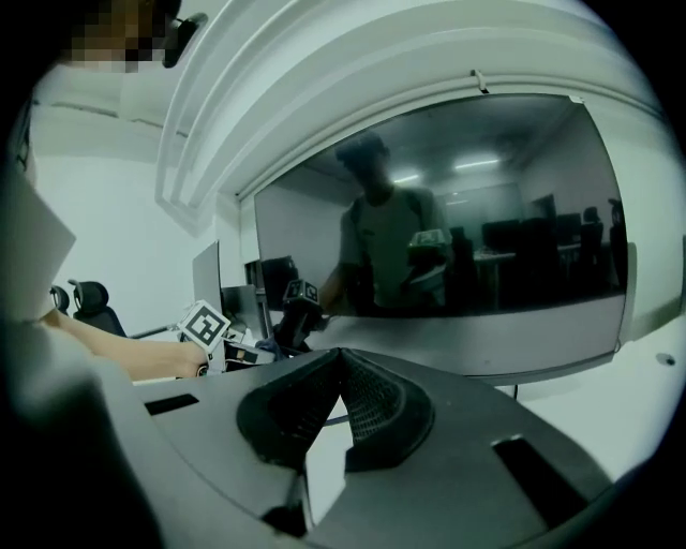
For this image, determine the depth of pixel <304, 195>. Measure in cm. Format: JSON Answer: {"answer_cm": 25.4}
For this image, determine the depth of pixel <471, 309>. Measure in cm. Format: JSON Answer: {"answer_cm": 15.2}
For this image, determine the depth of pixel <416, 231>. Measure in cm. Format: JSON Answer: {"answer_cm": 17.5}
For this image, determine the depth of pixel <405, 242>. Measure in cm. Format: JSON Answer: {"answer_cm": 18.3}
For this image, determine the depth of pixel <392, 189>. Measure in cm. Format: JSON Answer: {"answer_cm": 18.2}
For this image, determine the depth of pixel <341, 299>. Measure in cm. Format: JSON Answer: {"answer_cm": 24.0}
